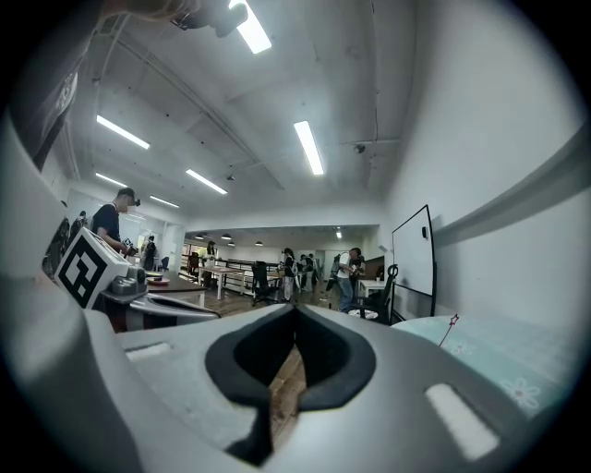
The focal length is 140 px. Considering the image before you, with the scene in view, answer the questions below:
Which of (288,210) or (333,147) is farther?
(288,210)

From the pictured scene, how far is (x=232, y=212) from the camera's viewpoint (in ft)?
16.250

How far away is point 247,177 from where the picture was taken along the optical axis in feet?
13.364

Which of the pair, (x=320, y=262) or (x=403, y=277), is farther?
(x=320, y=262)

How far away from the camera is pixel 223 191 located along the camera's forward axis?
143.68 inches

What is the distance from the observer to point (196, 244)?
213.47 inches

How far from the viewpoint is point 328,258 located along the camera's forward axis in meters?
5.490

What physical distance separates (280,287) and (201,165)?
444.5 cm

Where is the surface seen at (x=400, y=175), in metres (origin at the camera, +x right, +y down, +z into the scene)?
(1.881, -1.088, 2.060)

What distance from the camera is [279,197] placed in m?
4.491

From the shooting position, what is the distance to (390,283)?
1583mm

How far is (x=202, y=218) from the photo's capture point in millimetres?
5514

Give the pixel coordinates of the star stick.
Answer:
[452,322]

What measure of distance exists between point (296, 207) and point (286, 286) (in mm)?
2371

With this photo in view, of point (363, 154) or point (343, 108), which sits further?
point (363, 154)

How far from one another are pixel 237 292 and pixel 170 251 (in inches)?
157.32

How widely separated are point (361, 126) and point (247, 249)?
5.523 meters

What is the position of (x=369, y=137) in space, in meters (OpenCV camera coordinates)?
(1.293, -1.724, 1.983)
